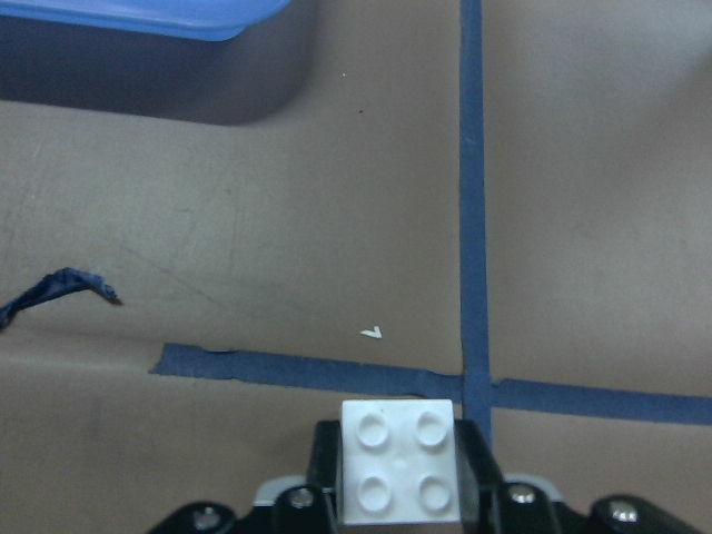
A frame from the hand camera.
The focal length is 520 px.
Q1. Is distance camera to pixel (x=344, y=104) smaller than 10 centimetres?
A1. No.

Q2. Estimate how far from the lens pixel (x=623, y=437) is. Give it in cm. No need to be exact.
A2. Approx. 18 centimetres.

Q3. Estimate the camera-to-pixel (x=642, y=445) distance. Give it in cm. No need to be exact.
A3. Approx. 18 centimetres.

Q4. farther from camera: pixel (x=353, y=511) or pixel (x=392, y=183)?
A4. Pixel (x=392, y=183).

